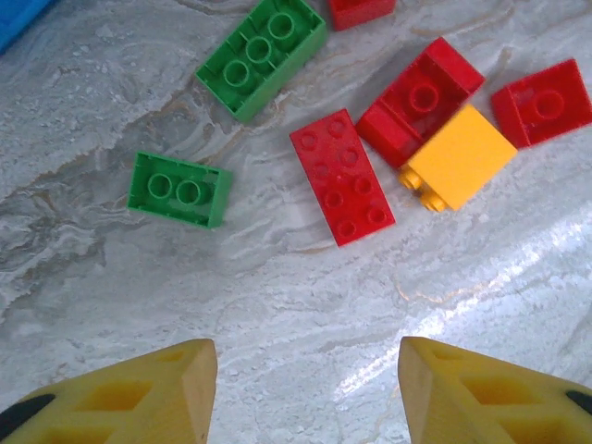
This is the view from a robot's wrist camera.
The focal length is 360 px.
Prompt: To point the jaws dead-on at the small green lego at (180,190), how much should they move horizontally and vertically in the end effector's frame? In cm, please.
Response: Correction is 6.5 cm to the left and 0.5 cm up.

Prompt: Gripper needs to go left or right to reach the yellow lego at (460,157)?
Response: Hmm, right.

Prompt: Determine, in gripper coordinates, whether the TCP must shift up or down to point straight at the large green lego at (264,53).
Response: To aim directly at the large green lego at (264,53), the end effector must shift, in its own frame, up.

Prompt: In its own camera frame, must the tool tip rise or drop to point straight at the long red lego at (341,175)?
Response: Move the hand up.

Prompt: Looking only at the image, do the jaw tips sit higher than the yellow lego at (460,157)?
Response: No.

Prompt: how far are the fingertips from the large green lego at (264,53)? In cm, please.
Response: 15.6 cm from the fingertips.

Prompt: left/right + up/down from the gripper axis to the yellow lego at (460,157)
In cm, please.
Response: The sideways and vertical offset from the gripper's axis to the yellow lego at (460,157) is 7.0 cm to the right and 2.8 cm up.

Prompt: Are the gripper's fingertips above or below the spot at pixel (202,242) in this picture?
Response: The gripper's fingertips appear below the spot at pixel (202,242) in the picture.

